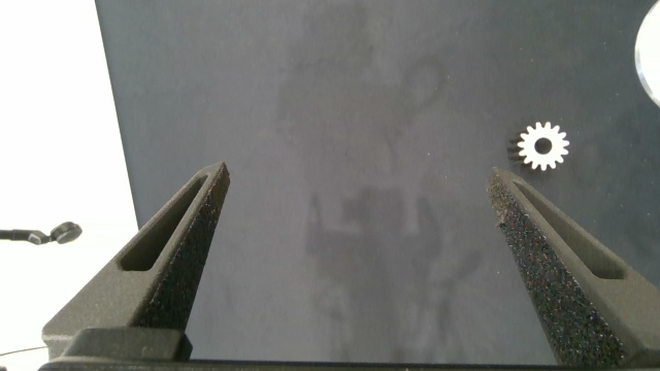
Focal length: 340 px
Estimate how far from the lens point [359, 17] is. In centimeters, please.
Along the camera's viewing axis, point [359, 17] is 34 centimeters out.
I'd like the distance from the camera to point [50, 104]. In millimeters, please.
In camera coordinates, point [50, 104] has a depth of 378 millimeters.
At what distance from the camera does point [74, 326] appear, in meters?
The camera sees point [74, 326] at a depth of 0.07 meters.
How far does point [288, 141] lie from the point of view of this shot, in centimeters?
In this image, the depth of point [288, 141] is roughly 35 centimeters.
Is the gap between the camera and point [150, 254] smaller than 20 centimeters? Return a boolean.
true
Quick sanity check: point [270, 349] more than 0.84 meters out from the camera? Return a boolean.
false
